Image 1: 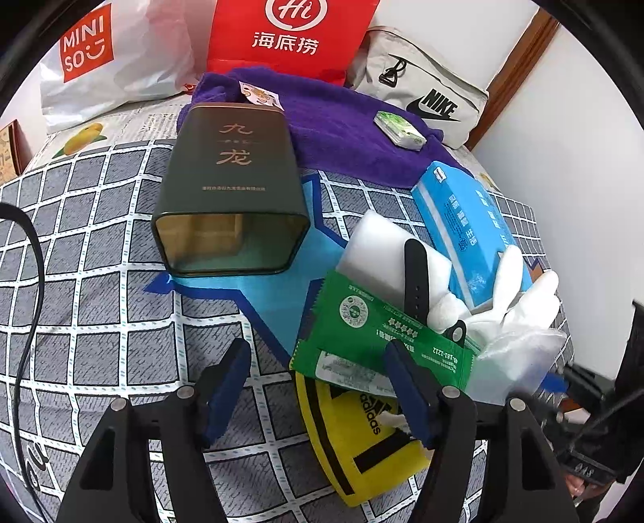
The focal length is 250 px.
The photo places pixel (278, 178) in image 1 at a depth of 4.8 inches.
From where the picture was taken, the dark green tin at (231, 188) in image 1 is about 4.2 inches away.
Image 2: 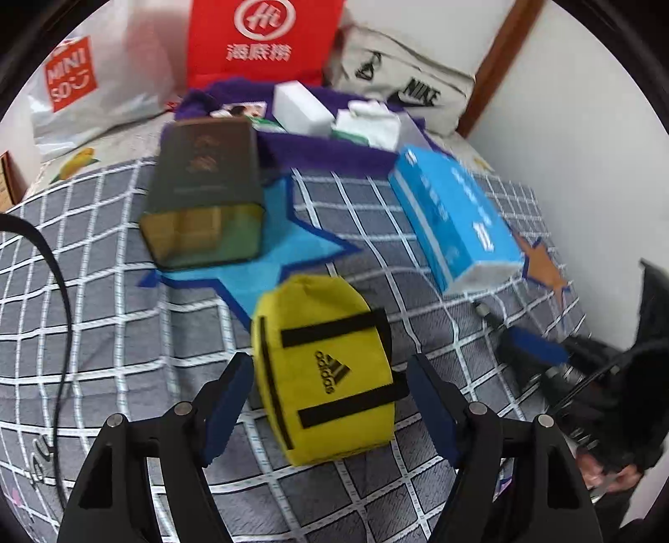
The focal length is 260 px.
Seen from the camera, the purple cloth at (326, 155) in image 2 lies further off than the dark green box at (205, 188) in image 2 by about 4.5 inches.
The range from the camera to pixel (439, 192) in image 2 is 8.1 inches.
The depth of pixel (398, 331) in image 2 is 7.2 inches.
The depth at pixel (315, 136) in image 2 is 8.8 inches.
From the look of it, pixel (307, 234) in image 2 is 8.1 inches from the camera.
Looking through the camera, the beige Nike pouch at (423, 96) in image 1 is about 12.9 inches away.
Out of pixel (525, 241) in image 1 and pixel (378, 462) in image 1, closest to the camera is pixel (378, 462) in image 1.
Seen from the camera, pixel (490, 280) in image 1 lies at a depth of 6.5 inches.
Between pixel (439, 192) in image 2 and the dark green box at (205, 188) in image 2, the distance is 7.5 inches.
